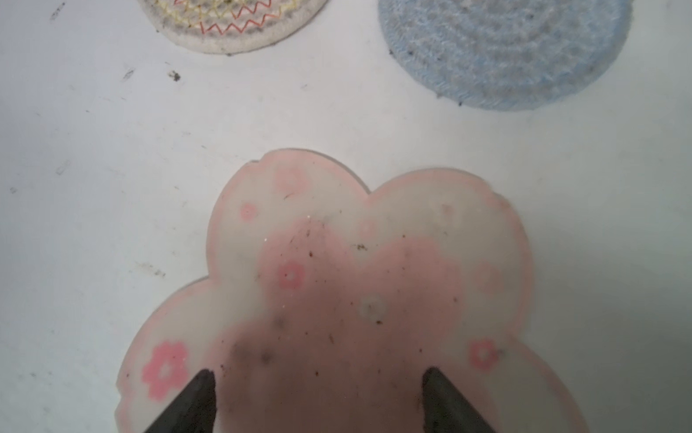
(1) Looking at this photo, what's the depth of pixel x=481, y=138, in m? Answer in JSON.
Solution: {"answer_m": 0.13}
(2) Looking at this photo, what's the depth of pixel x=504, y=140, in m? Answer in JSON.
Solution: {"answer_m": 0.13}
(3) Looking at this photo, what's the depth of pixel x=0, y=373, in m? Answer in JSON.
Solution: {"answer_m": 0.10}
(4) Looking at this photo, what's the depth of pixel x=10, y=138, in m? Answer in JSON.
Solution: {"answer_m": 0.12}
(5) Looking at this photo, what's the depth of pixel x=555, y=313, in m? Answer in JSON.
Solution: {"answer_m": 0.11}
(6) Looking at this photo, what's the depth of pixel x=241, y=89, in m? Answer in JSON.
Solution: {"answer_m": 0.13}
